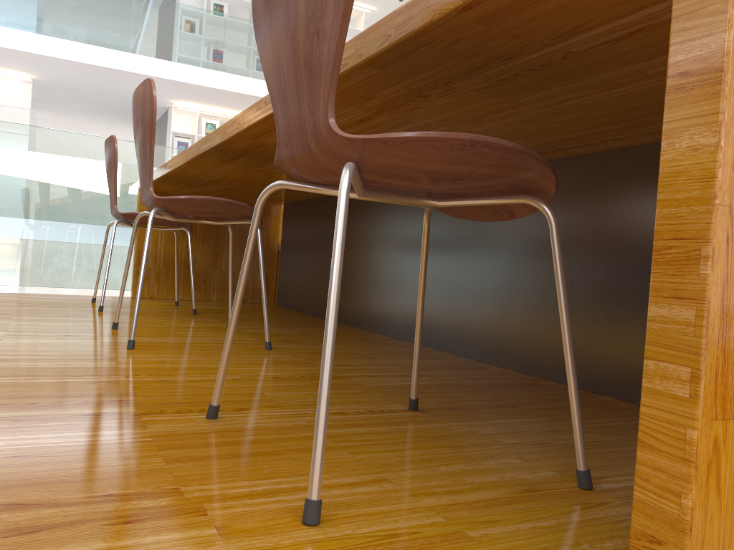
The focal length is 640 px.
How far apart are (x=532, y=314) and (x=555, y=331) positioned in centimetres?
9

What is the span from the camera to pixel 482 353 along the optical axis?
182 centimetres

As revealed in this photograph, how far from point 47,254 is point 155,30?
5550 millimetres

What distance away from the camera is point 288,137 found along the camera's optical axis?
84 centimetres

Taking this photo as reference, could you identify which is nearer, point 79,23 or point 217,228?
point 217,228

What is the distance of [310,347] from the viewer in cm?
187

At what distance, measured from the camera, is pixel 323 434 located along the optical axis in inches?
24.5

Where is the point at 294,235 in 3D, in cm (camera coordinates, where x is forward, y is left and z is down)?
(326, 37, -20)

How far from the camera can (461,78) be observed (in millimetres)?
1001

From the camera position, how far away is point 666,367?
0.46 metres

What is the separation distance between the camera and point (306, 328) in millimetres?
2397

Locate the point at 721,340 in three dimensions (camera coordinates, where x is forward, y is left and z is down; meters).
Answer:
(0.45, -0.25, 0.05)

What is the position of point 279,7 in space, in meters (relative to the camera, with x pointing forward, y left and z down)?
(0.80, 0.11, -0.34)

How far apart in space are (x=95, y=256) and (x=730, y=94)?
10.5 ft

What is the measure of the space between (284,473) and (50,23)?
26.1 ft

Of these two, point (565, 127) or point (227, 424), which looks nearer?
point (227, 424)

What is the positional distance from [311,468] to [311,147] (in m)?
0.38

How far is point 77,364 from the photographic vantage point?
1339 mm

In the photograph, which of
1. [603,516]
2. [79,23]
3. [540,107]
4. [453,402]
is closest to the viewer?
[603,516]

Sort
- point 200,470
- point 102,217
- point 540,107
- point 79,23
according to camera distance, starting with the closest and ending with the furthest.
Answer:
point 200,470, point 540,107, point 102,217, point 79,23

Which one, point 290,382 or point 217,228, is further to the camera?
point 217,228

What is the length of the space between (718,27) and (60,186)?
125 inches

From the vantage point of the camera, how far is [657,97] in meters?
1.03
